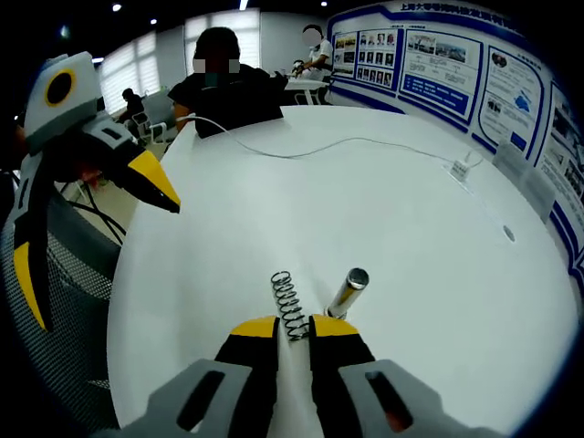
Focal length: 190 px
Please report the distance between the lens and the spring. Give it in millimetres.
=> 133 millimetres, roughly.
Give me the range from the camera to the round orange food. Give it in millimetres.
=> I don't see the round orange food anywhere in the frame.
